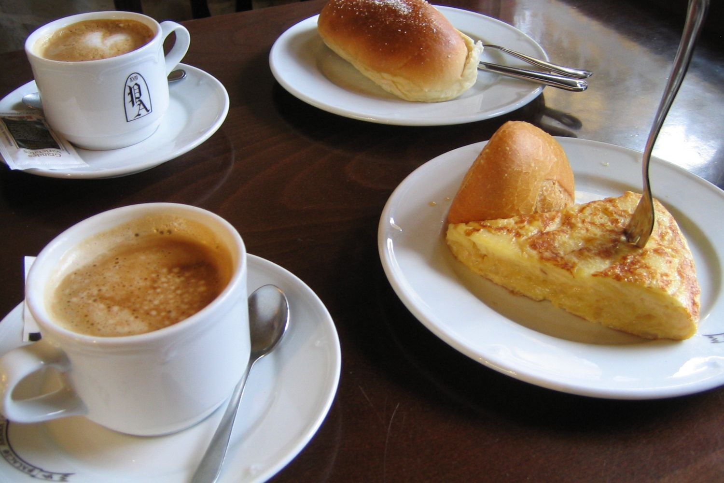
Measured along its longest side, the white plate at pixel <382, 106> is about 198 millimeters.
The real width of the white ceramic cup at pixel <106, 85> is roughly 82 millimeters.
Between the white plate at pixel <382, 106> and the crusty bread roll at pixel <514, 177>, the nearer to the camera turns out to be the crusty bread roll.
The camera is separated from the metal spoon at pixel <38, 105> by 496 millimeters.
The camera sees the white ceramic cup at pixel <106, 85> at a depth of 452 millimeters.
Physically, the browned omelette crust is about 136 millimeters in length.
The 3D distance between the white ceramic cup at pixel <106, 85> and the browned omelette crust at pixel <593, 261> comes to 291 millimeters.
